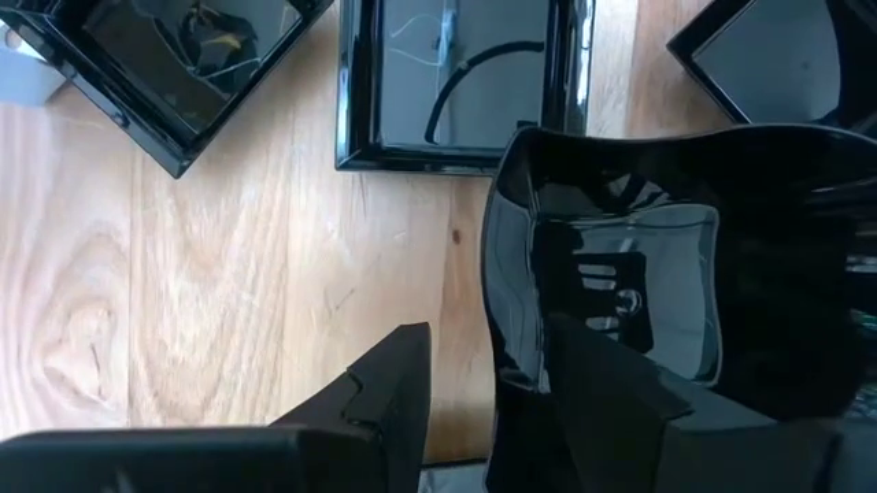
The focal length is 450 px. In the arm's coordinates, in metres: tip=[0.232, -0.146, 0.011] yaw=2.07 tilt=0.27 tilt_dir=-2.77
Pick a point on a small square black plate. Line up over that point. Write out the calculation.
Small square black plate: pixel (463, 69)
Going straight down, the gripper lands at: (472, 306)
Gap right in the image ≈ -0.003 m
Gap up in the image ≈ 0.067 m
Image right, in the arm's axes = (cos(yaw), sin(yaw)) = (cos(2.07), sin(2.07)) = (-0.479, 0.878)
Image up, in the arm's axes = (-sin(yaw), cos(yaw)) = (-0.878, -0.479)
Move = gap right · image right + gap up · image up = -0.003 · (-0.479, 0.878) + 0.067 · (-0.878, -0.479) = (-0.057, -0.035) m
Target = tip + move = (0.232, -0.146) + (-0.057, -0.035) = (0.175, -0.181) m
Distance to move = √((-0.057)² + (-0.035)²) = 0.067 m
Lined up before the move (within 0.02 m)? 0.067 ≥ 0.02, so no
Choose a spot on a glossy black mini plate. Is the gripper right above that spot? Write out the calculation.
Glossy black mini plate: pixel (774, 54)
Going straight down, the gripper lands at: (472, 306)
Gap right in the image ≈ 0.082 m
Gap up in the image ≈ 0.071 m
Image right, in the arm's axes = (cos(yaw), sin(yaw)) = (cos(2.07), sin(2.07)) = (-0.479, 0.878)
Image up, in the arm's axes = (-sin(yaw), cos(yaw)) = (-0.878, -0.479)
Move = gap right · image right + gap up · image up = 0.082 · (-0.479, 0.878) + 0.071 · (-0.878, -0.479) = (-0.102, 0.038) m
Target = tip + move = (0.232, -0.146) + (-0.102, 0.038) = (0.130, -0.108) m
Distance to move = √((-0.102)² + 0.038²) = 0.109 m
Lined up (within 0.02 m)? 0.109 ≥ 0.02, so no
